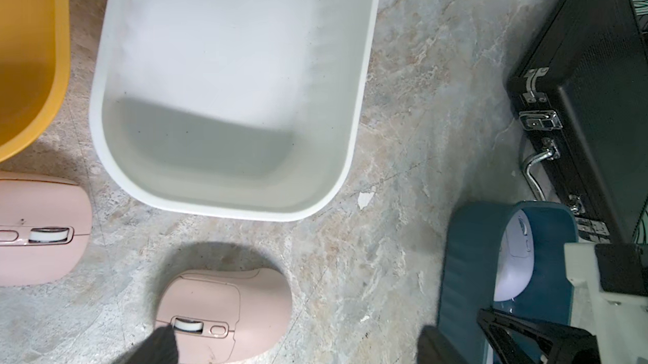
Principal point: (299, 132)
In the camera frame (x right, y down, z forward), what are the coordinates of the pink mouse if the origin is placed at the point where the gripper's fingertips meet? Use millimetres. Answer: (-45, 60, 143)
